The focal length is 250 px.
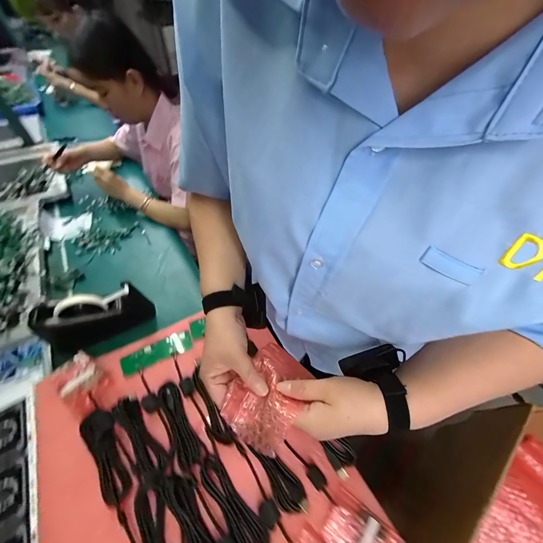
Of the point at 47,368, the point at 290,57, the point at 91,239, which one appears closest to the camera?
the point at 290,57

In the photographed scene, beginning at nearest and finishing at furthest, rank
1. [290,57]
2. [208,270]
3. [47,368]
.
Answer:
[290,57] < [208,270] < [47,368]

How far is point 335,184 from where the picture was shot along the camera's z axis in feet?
0.594

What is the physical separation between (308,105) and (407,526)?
679 mm

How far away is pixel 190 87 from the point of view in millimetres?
204

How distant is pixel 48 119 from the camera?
1.289 m

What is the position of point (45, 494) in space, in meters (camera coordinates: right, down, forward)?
(-0.341, 0.337, 0.372)

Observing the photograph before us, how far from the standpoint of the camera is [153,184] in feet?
3.112

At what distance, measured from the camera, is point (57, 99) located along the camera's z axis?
144.1 centimetres

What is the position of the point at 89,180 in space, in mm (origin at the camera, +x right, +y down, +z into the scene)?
(-721, -363, 977)

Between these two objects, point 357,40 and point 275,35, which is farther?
point 275,35

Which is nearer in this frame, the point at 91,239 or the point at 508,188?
the point at 508,188

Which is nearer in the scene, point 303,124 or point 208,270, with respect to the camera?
point 303,124

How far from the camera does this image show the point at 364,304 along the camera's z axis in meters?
0.218

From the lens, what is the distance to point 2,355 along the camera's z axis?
50.0 centimetres

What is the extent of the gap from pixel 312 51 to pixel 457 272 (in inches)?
6.39

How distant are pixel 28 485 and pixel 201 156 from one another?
22.05 inches

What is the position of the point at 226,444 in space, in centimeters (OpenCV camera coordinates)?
(-7.8, 29.7, 42.3)

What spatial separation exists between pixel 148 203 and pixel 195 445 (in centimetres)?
67.2

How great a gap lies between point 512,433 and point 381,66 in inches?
23.13

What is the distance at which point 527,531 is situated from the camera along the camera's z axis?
42.0cm

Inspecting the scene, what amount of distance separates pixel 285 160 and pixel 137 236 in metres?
0.718

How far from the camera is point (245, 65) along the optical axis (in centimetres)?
17.2
